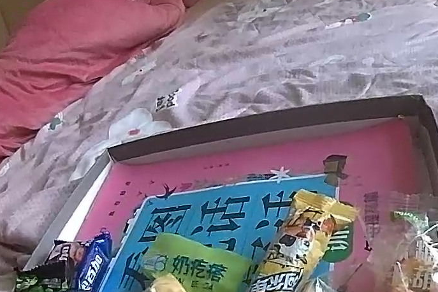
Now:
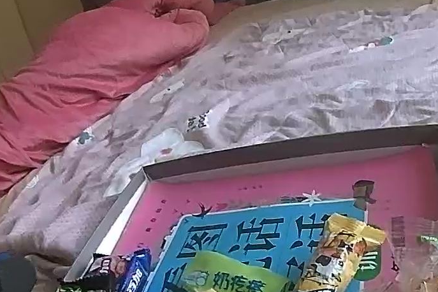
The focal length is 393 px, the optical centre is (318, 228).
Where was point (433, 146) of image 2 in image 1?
[410, 118]
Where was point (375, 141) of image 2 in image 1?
[348, 113]
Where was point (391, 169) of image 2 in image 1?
[365, 143]
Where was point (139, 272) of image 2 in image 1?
[99, 258]
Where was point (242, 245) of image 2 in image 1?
[205, 226]
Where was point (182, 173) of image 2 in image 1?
[147, 153]
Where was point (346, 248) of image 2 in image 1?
[312, 227]
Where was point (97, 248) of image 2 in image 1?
[59, 235]
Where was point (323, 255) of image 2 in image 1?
[287, 235]
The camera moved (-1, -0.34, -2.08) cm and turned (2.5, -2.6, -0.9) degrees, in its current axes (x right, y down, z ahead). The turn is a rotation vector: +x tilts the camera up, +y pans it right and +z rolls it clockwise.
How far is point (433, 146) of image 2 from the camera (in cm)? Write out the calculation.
In image 1: (410, 118)
Lens distortion: too large to triangulate
Estimated depth ≈ 31.5 cm
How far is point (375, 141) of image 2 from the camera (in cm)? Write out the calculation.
In image 1: (348, 113)
Lens distortion: small
With the camera's turn undone = (348, 113) rotated by (-2.5, 2.6, 0.9) degrees = (367, 132)
Disparity in y = 132 - 141 = -9 px, too small to triangulate
Estimated depth ≈ 33.1 cm
